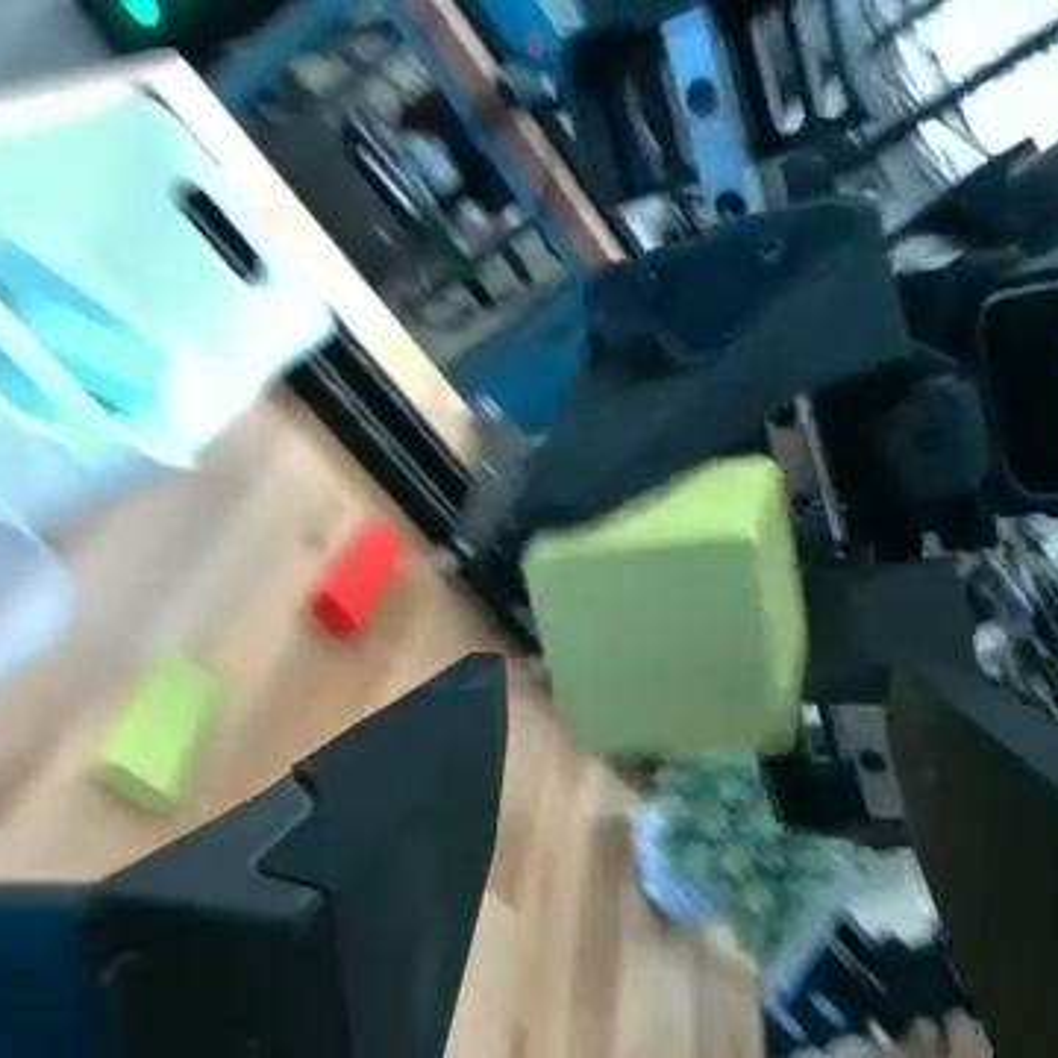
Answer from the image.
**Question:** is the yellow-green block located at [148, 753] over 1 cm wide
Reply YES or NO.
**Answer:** YES

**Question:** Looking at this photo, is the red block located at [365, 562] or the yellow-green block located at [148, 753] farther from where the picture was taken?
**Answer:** red block

